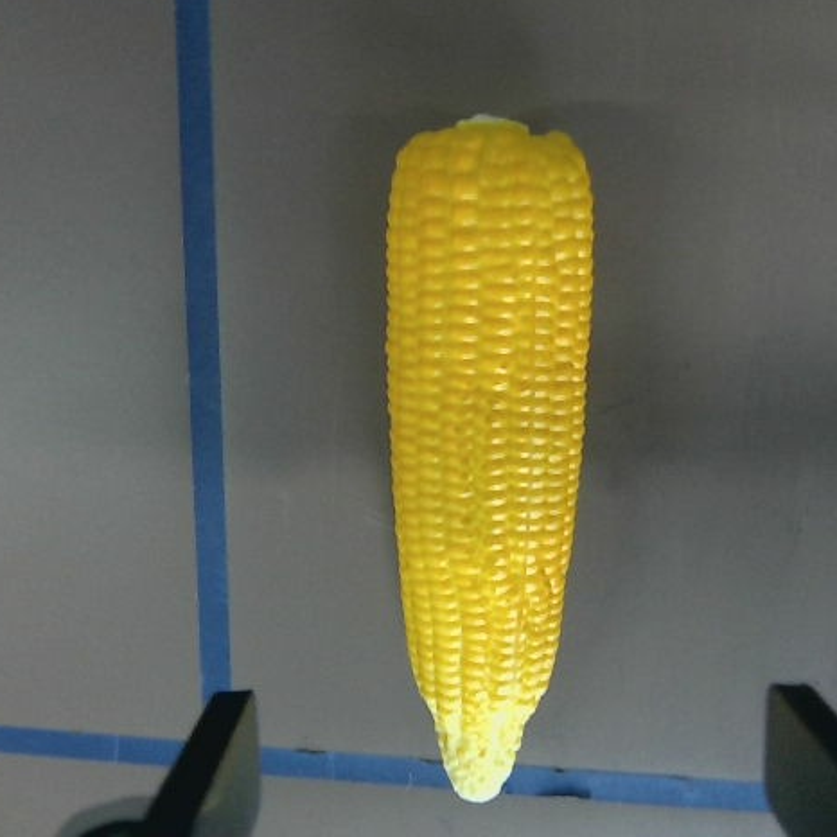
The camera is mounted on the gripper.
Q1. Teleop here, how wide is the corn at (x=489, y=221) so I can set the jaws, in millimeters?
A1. Roughly 48 millimeters

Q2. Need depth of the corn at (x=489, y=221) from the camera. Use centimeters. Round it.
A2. Roughly 19 centimeters

